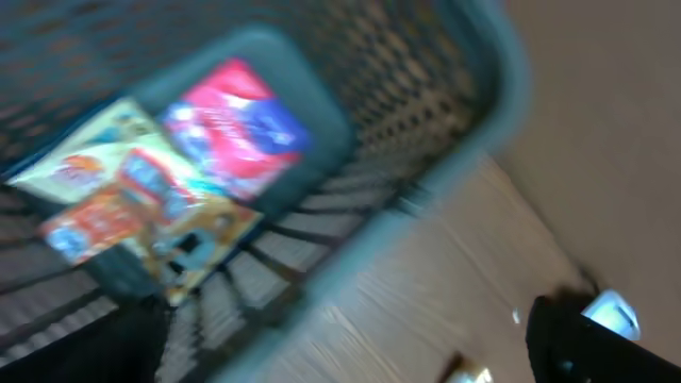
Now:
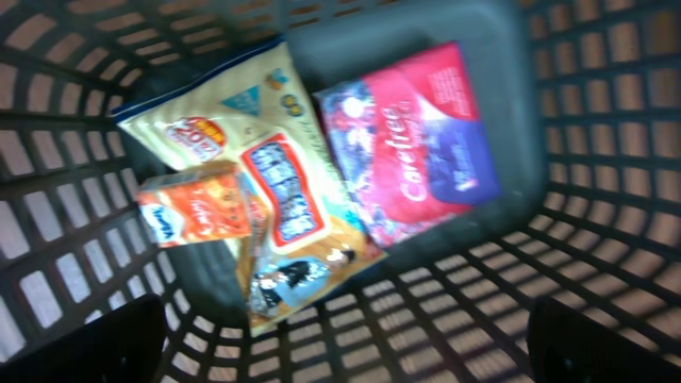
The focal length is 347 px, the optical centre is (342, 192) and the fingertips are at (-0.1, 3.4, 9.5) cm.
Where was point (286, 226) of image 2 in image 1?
[167, 211]
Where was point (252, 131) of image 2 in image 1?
[115, 152]
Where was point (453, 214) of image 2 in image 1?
[287, 162]
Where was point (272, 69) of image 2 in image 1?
[118, 112]
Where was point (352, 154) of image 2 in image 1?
[191, 144]
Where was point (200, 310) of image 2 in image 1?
[127, 305]
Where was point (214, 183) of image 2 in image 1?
[101, 196]
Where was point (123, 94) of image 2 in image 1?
[10, 161]
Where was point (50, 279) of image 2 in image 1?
out of view
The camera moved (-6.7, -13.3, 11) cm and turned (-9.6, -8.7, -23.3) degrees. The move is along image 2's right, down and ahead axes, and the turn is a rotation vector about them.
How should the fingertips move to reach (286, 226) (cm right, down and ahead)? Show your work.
Match in image 1: (167, 211)
Lens distortion: small
Corrected for the turn = (167, 211) rotated by (9.6, 8.7, 23.3) degrees = (243, 97)
Disparity in y = 97 - 226 = -129 px
Pixels from centre = 97 - 192 = -95 px
Depth = (focal length * move down - pixels from centre * move ahead) / disparity = (347 * (-13.3) - (-95) * 11) / (-129) = (-4615.1 - (-1045)) / (-129) = -3570.1 / (-129) = 27.7 cm
Right of the camera = (x - centre x) * depth / focal length = (286 - 342) * 27.7 / 347 = -4.5 cm
Down from the camera = (y - centre y) * depth / focal length = (226 - 192) * 27.7 / 347 = 2.7 cm
Offset = (right, down, depth) - fingertips = (-4.5, 2.7, 27.7) - (-0.1, 3.4, 9.5) = (-4.4, -0.7, 18.2) cm
If I closed now, would that point be between the fingertips? no
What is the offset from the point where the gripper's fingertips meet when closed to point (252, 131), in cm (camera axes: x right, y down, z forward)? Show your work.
Match in image 1: (115, 152)
Lens distortion: small
Corrected for the turn = (115, 152) rotated by (9.6, 8.7, 23.3) degrees = (217, 23)
Disparity in y = 23 - 131 = -108 px
Pixels from centre = 23 - 192 = -169 px
Depth = (focal length * move down - pixels from centre * move ahead) / disparity = (347 * (-13.3) - (-169) * 11) / (-108) = (-4615.1 - (-1859)) / (-108) = -2756.1 / (-108) = 25.5 cm
Right of the camera = (x - centre x) * depth / focal length = (252 - 342) * 25.5 / 347 = -6.6 cm
Down from the camera = (y - centre y) * depth / focal length = (131 - 192) * 25.5 / 347 = -4.5 cm
Offset = (right, down, depth) - fingertips = (-6.6, -4.5, 25.5) - (-0.1, 3.4, 9.5) = (-6.5, -7.9, 16.0) cm
If I closed now, would that point be between the fingertips? no
